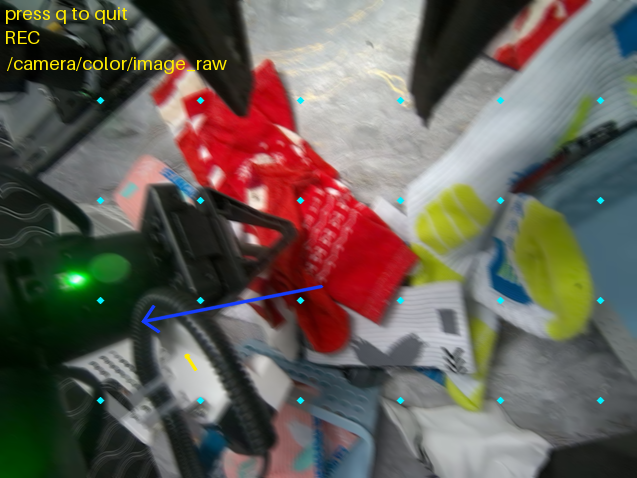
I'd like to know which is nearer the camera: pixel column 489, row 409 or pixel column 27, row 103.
pixel column 489, row 409
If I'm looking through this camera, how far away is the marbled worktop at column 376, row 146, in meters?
0.267 m
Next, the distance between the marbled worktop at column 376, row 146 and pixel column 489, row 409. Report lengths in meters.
0.275 m
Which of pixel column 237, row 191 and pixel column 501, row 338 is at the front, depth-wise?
pixel column 501, row 338
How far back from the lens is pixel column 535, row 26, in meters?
0.174 m
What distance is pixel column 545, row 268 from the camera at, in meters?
0.142 m
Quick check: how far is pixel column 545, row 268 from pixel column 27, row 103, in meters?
0.767 m
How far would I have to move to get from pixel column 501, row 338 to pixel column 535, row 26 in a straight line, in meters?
0.235 m
